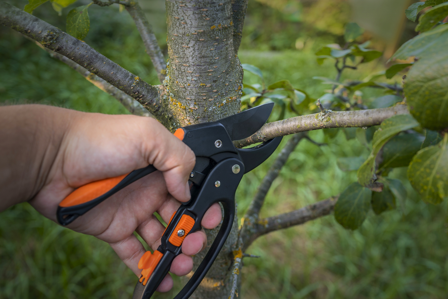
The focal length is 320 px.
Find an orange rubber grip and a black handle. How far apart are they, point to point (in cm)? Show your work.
Orange rubber grip: pixel (90, 191), depth ≈ 26.4 cm
Black handle: pixel (85, 206), depth ≈ 26.0 cm
Gap across the image ≈ 1.2 cm
Depth gap = 26.4 − 26.0 = 0.4 cm
Distance = √(gap across the image² + depth gap²) = √(1.2² + 0.4²) = 1.3 cm
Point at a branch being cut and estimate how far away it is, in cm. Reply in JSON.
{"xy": [322, 122], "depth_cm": 25.8}
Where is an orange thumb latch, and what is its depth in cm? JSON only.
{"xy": [148, 264], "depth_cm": 31.0}
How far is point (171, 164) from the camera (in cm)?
27.6
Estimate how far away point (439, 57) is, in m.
0.194
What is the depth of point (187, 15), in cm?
26.1
